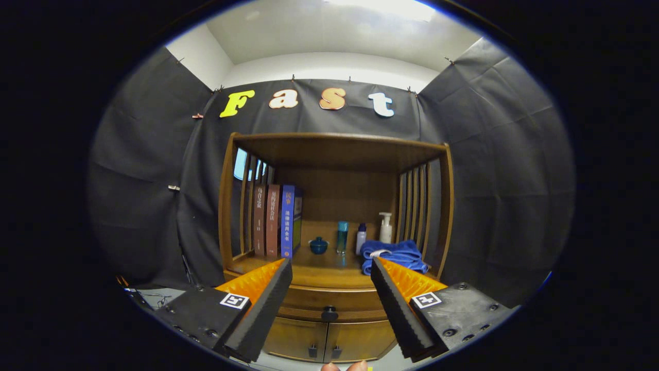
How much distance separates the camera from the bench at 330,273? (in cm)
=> 40 cm
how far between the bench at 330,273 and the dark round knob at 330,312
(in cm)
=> 13 cm
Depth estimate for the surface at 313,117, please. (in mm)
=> 1073 mm
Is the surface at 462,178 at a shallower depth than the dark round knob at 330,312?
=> no
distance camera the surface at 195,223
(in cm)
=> 95 cm
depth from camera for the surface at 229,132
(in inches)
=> 40 in
